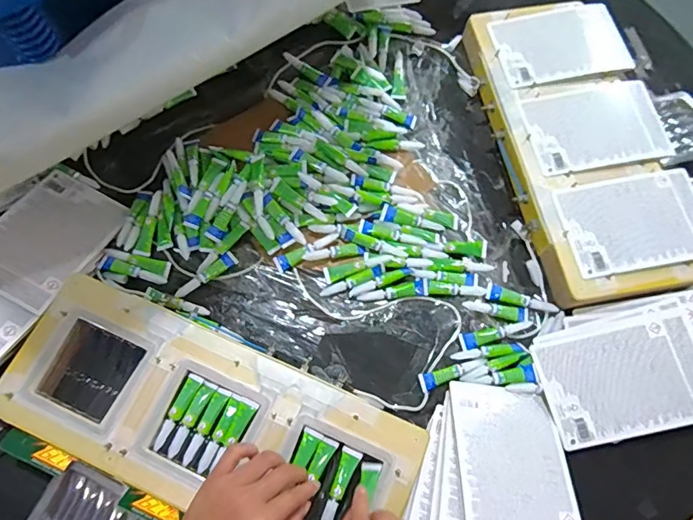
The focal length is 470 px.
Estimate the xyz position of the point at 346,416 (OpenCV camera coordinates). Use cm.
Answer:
(-0.1, 16.1, 47.2)

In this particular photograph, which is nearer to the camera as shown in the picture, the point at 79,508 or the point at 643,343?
the point at 79,508

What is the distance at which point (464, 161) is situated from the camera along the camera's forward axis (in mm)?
648

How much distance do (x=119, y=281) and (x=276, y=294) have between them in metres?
0.187

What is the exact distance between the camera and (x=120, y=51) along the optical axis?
1.502 ft

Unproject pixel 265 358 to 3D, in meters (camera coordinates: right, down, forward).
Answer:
(-0.086, 0.103, 0.484)

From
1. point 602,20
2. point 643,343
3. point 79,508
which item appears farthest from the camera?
point 602,20

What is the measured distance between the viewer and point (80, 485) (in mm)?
437

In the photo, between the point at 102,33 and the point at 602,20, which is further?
the point at 602,20

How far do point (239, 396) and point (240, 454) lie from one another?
3.17 inches

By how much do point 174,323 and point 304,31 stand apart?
0.470 metres

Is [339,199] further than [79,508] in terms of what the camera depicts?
Yes

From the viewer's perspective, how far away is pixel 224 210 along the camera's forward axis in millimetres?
571

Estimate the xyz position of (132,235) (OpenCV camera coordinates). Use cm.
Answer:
(-26.1, -2.9, 56.1)

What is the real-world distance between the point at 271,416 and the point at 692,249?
506mm

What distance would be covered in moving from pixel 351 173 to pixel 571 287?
288 mm

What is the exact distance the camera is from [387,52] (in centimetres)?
70.3

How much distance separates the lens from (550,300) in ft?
1.878

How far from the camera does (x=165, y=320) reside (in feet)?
1.636

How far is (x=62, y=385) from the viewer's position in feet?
1.545

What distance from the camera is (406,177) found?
617mm

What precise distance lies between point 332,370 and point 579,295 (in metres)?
0.288

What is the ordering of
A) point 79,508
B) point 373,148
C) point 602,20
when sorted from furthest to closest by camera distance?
1. point 602,20
2. point 373,148
3. point 79,508
